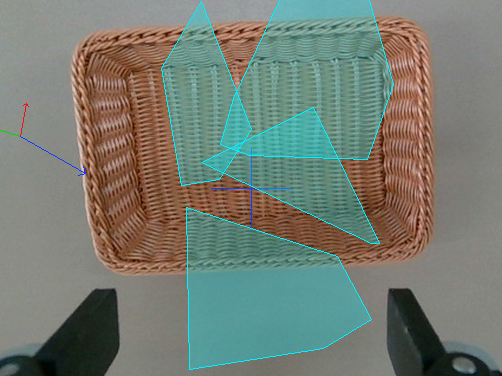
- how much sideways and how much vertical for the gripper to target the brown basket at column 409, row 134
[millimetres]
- right: 137 millimeters; up: 28 millimeters
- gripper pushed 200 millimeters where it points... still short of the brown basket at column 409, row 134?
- yes
